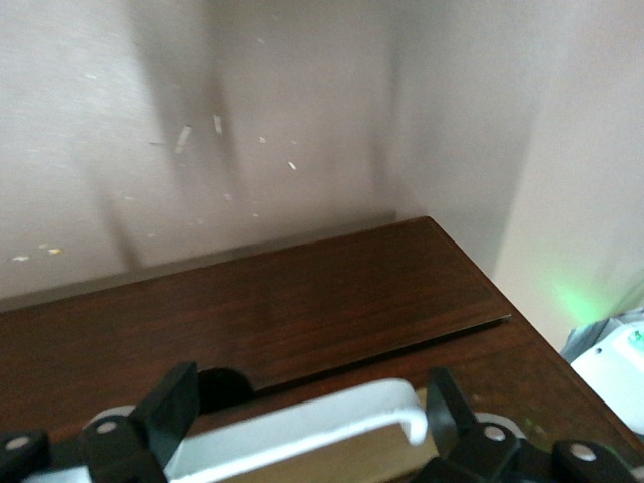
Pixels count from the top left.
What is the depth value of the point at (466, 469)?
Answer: 3.4 in
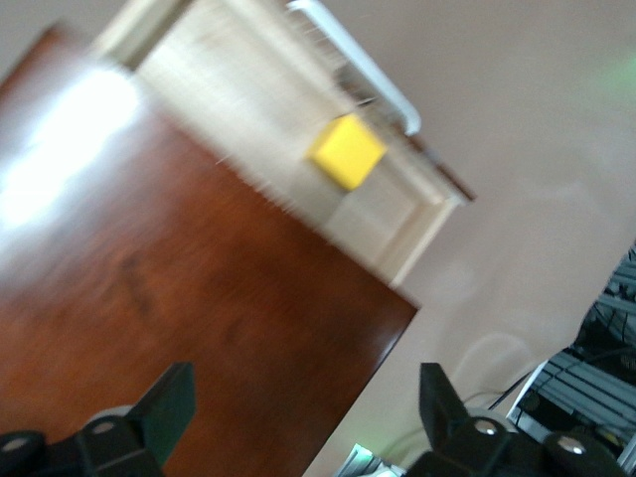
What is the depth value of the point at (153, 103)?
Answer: 10.1 in
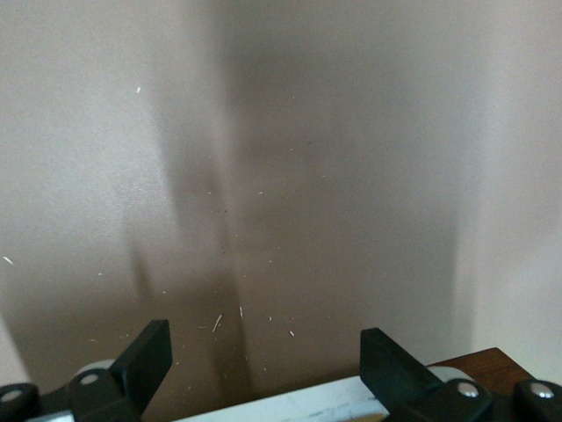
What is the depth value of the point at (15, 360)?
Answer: 9.8 in
